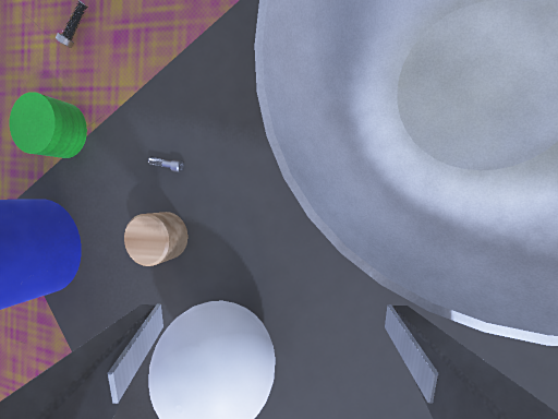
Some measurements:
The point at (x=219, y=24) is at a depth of 0.161 metres.
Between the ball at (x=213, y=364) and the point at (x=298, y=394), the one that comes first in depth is the ball at (x=213, y=364).
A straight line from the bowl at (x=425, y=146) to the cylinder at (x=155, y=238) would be 0.149 metres long.
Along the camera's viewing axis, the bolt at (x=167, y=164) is 0.167 metres out.
